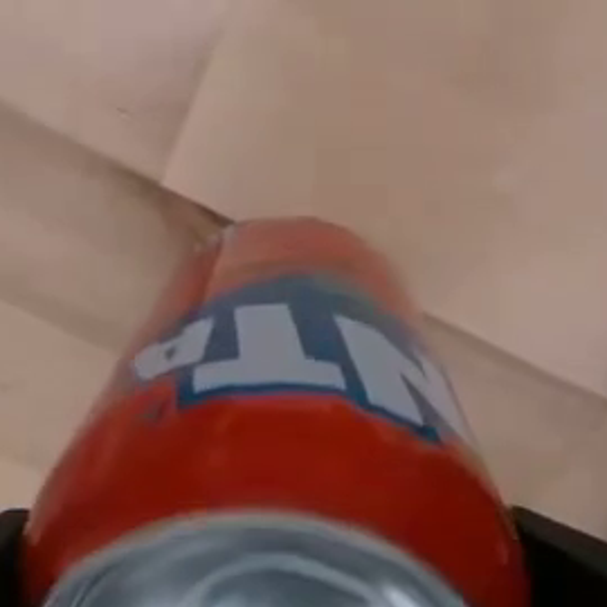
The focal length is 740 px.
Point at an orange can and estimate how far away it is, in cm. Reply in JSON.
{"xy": [273, 518], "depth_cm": 7.6}
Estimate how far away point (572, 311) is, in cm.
17.5
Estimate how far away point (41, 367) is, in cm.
20.1
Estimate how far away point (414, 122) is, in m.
0.16
